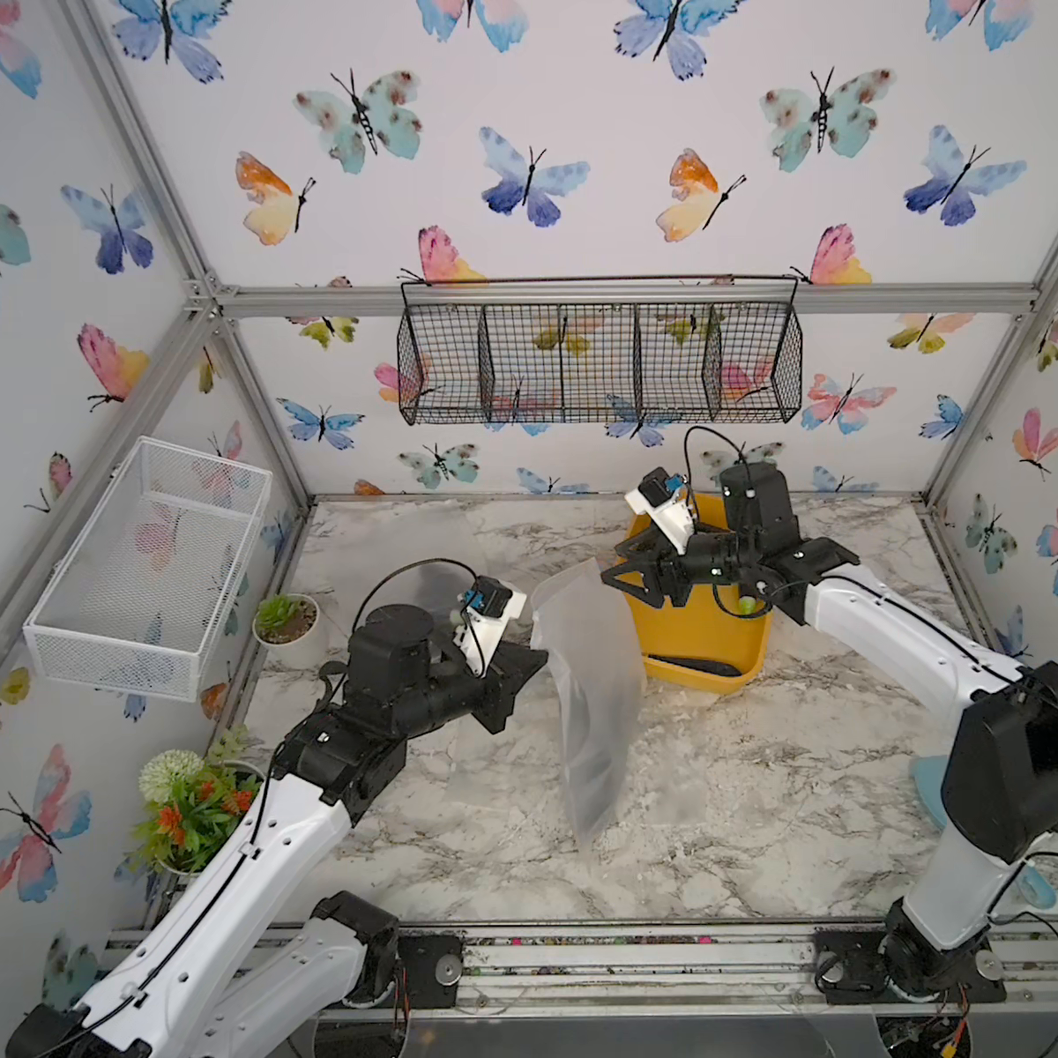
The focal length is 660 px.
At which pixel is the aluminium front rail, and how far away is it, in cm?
(743, 972), 76.4 cm
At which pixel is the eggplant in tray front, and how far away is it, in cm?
(711, 667), 96.1 cm
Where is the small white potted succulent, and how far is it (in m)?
(282, 625), 0.947 m
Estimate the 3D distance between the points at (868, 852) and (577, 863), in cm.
36.8
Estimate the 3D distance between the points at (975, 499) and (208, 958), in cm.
122.9
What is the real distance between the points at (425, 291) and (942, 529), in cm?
99.8
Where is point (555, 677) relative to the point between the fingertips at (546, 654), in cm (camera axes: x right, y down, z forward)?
1.1, 2.5, 0.1
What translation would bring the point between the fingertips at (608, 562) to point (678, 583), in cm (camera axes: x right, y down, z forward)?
7.5, 2.2, -7.4
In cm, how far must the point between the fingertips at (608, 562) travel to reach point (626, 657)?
15.8
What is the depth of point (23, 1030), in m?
0.386
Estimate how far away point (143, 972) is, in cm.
41.1
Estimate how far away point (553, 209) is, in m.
0.882
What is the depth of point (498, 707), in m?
0.633
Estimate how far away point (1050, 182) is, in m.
0.857
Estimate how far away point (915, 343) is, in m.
1.033
